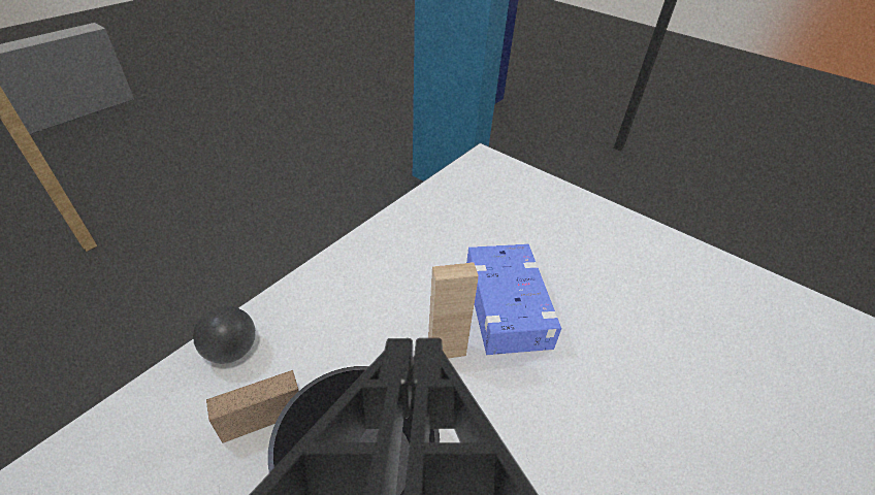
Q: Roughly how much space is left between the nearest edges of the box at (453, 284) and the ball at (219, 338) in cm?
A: 17.4 centimetres
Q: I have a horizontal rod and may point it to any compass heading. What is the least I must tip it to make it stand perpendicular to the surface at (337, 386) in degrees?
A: 19 deg
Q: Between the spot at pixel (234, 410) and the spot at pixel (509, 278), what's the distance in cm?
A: 30.1 centimetres
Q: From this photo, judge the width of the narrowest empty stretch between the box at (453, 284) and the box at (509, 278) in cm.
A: 2.1 centimetres
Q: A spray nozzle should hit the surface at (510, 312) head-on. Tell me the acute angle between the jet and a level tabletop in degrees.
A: 90 deg
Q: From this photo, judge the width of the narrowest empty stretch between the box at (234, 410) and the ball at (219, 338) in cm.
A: 4.8 centimetres
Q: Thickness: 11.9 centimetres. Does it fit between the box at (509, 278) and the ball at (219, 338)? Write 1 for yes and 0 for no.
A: 1
